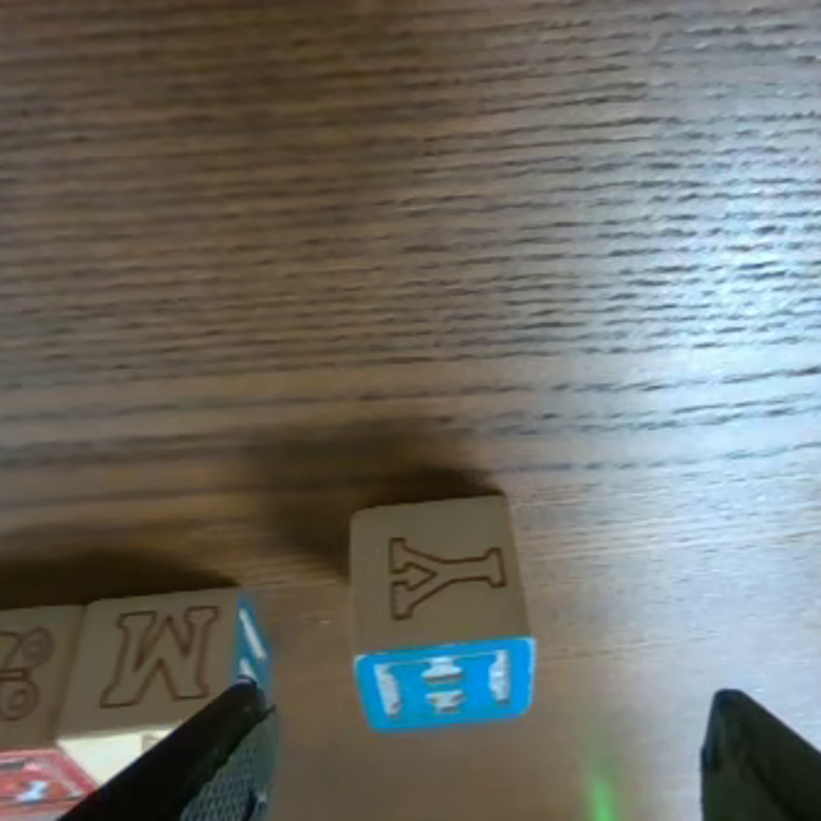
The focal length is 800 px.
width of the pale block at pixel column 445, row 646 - 2.8 cm
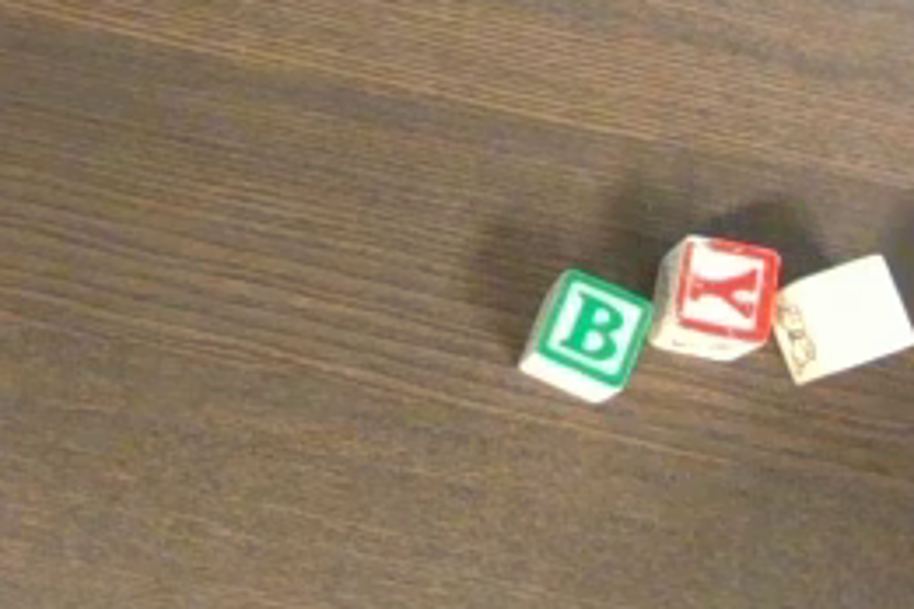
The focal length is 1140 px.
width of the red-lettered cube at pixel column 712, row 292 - 3.6 cm
